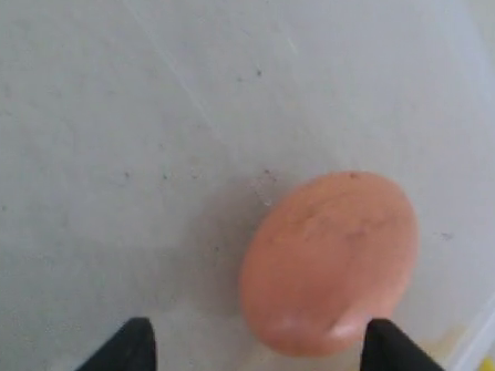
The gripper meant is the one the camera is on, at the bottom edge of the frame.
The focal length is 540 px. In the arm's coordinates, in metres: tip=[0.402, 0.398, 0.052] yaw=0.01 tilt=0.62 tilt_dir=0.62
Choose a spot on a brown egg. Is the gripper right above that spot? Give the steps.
Brown egg: pixel (329, 261)
Spot straight below the gripper: (177, 315)
Gap right in the picture: about 0.023 m
Gap up in the picture: about 0.020 m
Picture right, in the arm's axes = (cos(yaw), sin(yaw)) = (cos(0.01), sin(0.01)) = (1.000, 0.010)
Picture up, in the arm's axes = (-sin(yaw), cos(yaw)) = (-0.010, 1.000)
Move = gap right * picture right + gap up * picture up = 0.023 * (1.000, 0.010) + 0.020 * (-0.010, 1.000) = (0.023, 0.020) m
Goal = tip + move = (0.402, 0.398) + (0.023, 0.020) = (0.425, 0.418) m
Length of the move = sqrt(0.023^2 + 0.020^2) = 0.030 m
Lined up (within 0.02 m)? 0.030 >= 0.02, so no
